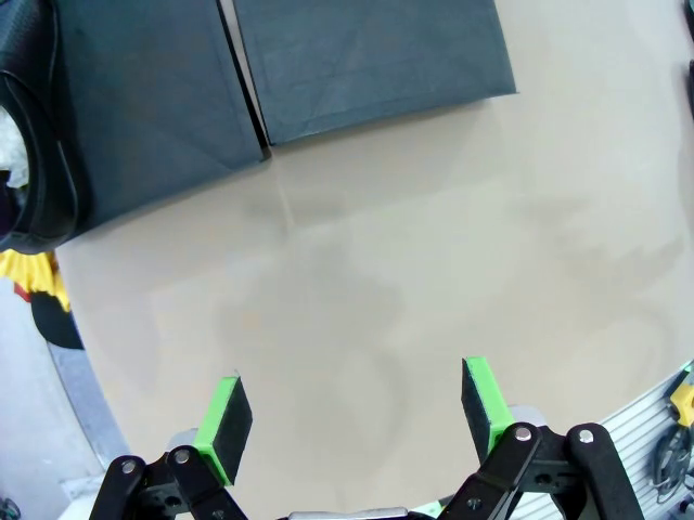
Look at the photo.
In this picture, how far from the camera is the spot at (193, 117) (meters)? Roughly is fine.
approx. 0.27 m
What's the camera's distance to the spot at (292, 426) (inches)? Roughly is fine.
approx. 14 in
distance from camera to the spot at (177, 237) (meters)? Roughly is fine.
approx. 0.34 m
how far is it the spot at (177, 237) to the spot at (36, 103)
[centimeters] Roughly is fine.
approx. 18 cm
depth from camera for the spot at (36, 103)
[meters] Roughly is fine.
approx. 0.19 m
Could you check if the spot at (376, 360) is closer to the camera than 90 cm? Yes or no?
yes
